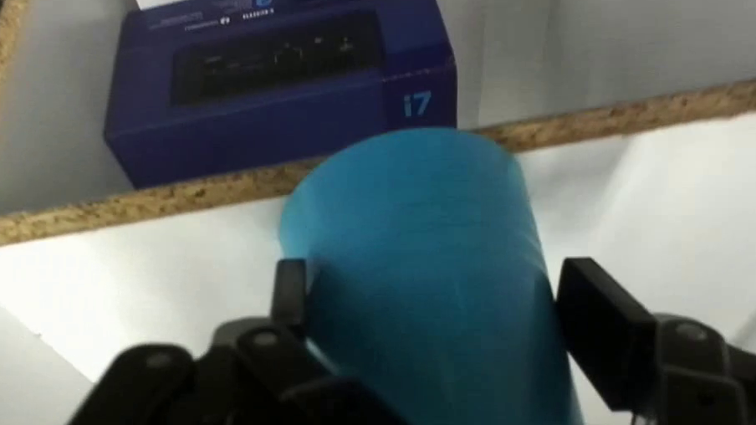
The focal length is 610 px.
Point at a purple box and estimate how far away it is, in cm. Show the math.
Pixel: (283, 91)
Opposite edges: (108, 100), (447, 39)
Apparent size = sqrt((447 - 108)^2 + (100 - 39)^2) = 344 px
Actual size ≈ 17.9 cm
Distance from the camera = focal length * actual size / apparent size = 610 * 17.9 / 344 = 31.7 cm
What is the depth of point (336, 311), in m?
0.148
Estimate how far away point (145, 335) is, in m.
0.233
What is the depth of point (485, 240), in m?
0.148
